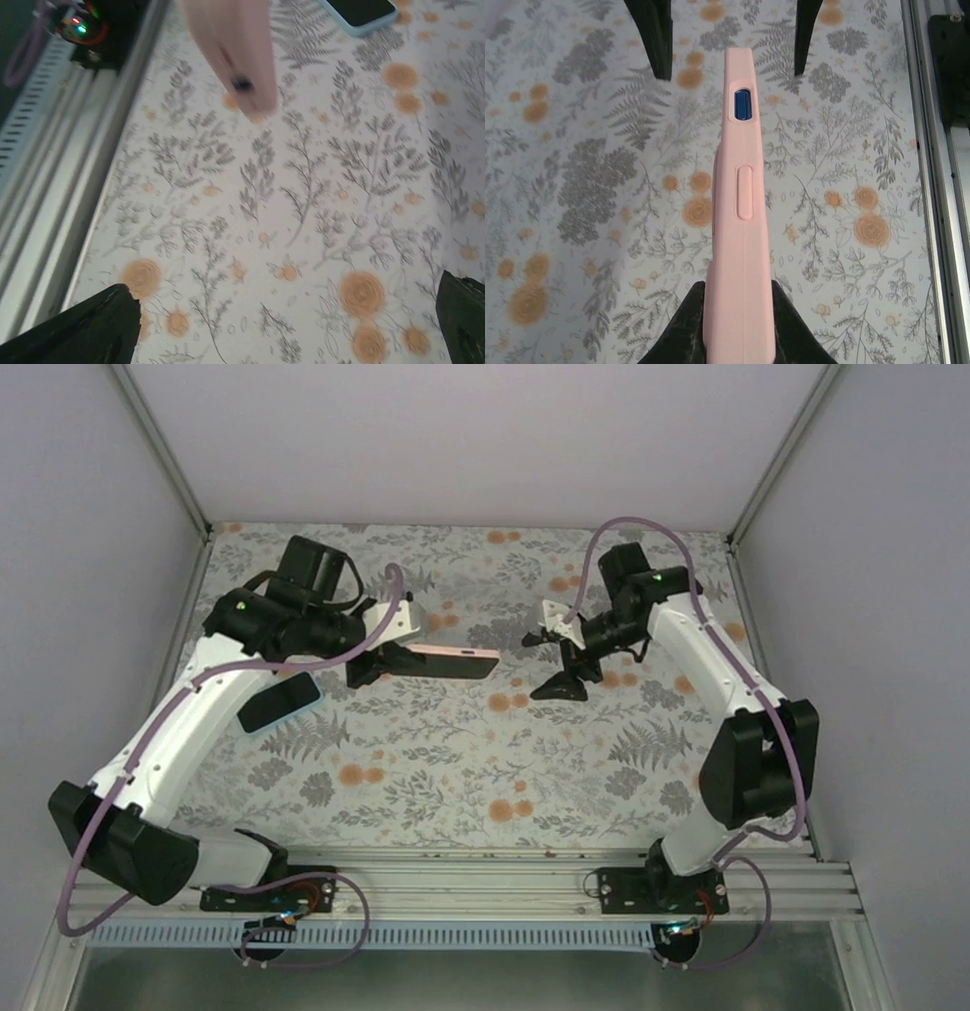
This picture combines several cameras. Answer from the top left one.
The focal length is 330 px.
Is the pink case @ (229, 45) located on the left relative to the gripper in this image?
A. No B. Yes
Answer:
B
